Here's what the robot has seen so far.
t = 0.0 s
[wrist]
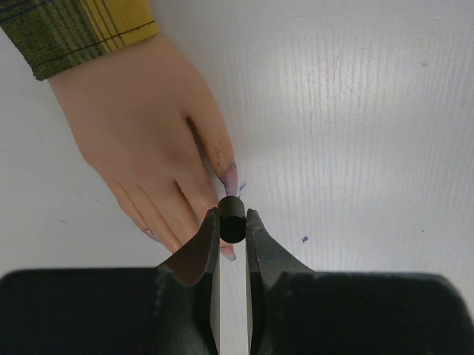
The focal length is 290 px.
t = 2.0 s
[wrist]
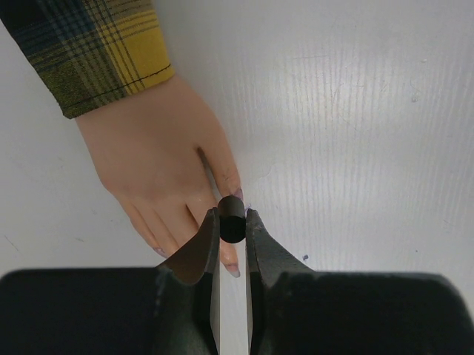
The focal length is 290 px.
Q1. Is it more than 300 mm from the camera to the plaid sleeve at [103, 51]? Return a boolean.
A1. false

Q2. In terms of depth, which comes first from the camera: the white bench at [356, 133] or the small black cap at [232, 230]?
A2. the small black cap

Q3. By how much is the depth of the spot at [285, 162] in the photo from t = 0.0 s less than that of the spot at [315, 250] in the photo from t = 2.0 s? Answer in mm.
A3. 35 mm

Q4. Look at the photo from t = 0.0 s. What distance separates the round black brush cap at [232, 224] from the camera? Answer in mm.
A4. 141 mm

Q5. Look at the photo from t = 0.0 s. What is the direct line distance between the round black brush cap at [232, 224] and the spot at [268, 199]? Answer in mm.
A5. 70 mm

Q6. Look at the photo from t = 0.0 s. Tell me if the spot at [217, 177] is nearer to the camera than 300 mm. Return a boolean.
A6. true

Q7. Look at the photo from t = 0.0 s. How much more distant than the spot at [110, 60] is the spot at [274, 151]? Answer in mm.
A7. 53 mm

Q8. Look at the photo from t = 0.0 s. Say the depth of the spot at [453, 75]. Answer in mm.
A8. 170 mm

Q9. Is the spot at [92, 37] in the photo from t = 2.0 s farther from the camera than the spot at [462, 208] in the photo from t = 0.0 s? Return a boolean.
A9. false

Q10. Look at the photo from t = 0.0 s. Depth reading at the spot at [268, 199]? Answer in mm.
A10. 206 mm

